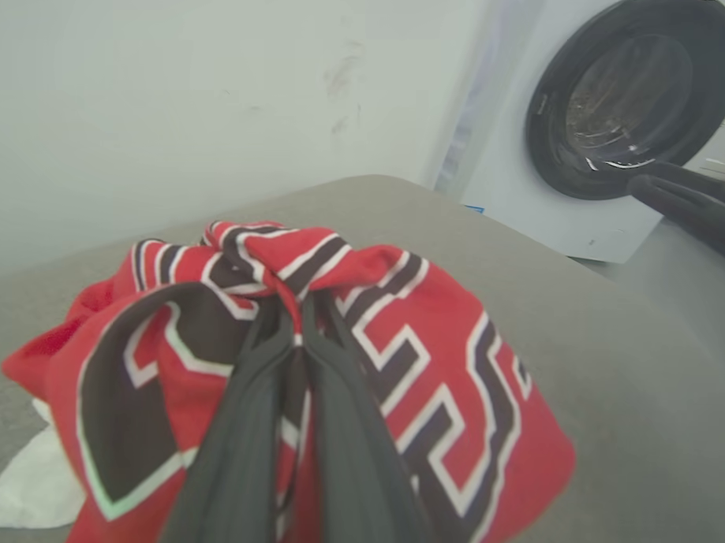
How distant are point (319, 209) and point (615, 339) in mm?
357

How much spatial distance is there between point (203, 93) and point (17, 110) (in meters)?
0.212

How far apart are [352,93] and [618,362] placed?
56.1 cm

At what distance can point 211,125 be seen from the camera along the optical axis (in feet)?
1.684

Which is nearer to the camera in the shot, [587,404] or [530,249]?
[587,404]

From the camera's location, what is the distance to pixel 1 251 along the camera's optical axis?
39.1 centimetres

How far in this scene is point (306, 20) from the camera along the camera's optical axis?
0.547 meters

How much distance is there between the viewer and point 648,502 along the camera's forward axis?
0.279 metres

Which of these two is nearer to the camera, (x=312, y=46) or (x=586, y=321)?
(x=586, y=321)

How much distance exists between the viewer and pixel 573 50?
0.789 m

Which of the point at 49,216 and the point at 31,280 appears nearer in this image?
the point at 31,280

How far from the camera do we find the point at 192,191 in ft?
1.777

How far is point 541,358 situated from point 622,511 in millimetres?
123

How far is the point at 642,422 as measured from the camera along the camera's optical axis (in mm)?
335

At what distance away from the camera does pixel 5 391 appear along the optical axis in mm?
205

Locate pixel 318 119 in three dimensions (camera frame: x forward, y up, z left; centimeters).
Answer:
(65.6, 26.2, 7.7)

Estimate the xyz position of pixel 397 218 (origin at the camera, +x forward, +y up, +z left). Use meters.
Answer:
(0.528, 0.071, -0.044)

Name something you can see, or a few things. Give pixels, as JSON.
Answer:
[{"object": "white washing machine", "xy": [629, 108]}, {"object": "garment", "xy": [366, 343]}]
